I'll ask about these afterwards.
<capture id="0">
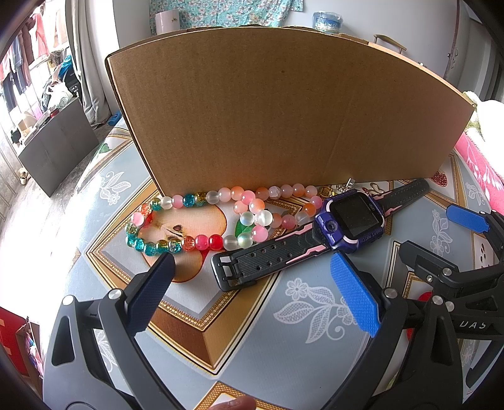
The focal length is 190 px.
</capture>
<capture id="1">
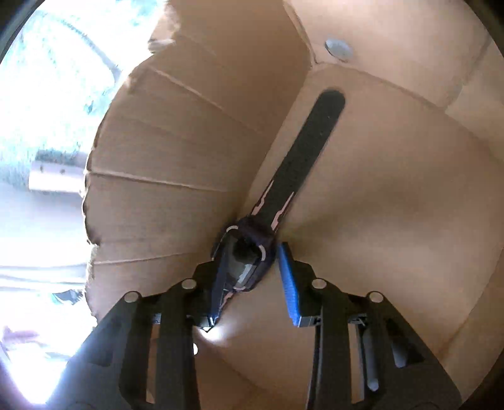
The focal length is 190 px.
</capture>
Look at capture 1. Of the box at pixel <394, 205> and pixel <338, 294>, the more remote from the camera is the box at pixel <394, 205>.
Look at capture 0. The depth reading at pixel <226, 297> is 10.8 cm.
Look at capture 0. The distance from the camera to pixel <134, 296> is 7.1 cm.
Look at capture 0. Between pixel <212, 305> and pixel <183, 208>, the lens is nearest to pixel <212, 305>.
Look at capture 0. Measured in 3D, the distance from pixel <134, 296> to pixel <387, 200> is 18.1 cm.
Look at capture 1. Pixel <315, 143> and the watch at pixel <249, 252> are 10.3 cm apart.
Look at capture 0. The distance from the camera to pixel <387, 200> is 13.0 cm.
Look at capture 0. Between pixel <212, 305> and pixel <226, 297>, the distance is 1.0 cm.
